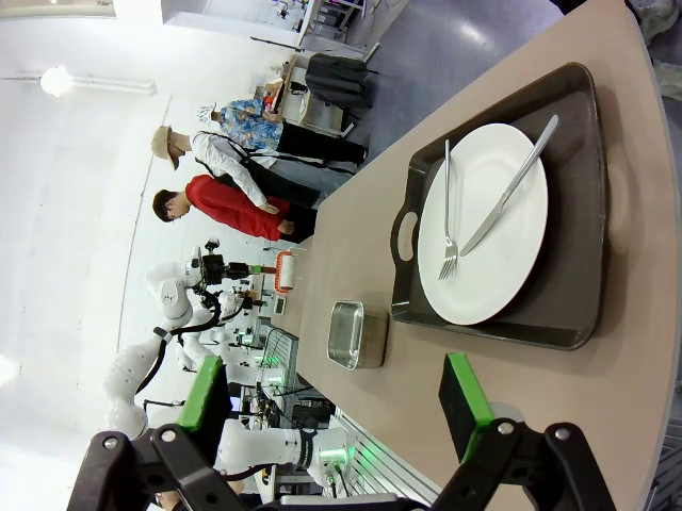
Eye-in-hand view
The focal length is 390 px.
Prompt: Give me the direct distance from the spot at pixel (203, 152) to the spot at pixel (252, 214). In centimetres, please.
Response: 46.4 cm

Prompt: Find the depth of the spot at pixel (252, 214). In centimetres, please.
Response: 219.8 cm

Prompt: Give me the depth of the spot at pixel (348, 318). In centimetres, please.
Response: 82.1 cm

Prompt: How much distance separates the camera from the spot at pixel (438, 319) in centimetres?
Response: 53.0 cm

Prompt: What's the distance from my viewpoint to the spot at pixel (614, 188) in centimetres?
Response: 29.4 cm

